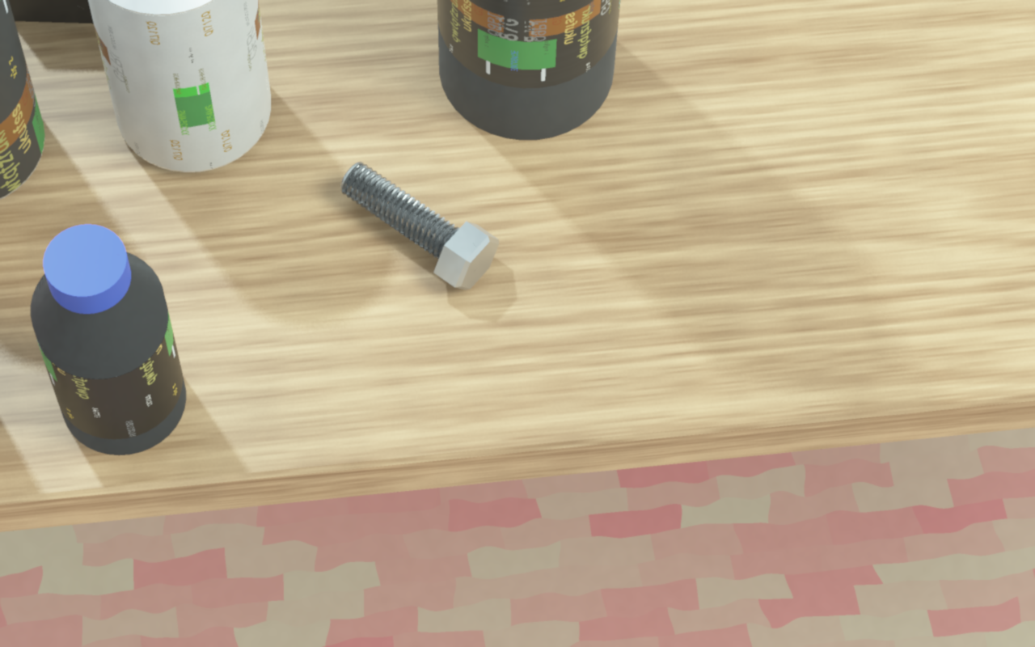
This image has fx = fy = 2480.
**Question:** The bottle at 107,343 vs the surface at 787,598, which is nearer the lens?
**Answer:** The bottle at 107,343.

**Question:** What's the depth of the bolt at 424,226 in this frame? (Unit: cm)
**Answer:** About 101.2 cm.

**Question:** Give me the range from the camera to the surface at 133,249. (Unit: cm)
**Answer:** About 102.6 cm.

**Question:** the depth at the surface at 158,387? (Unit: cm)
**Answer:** About 95.0 cm.

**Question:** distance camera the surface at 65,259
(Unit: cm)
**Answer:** About 89.5 cm.

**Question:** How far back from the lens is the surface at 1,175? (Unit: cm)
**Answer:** About 101.9 cm.

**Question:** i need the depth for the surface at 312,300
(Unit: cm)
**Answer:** About 101.6 cm.

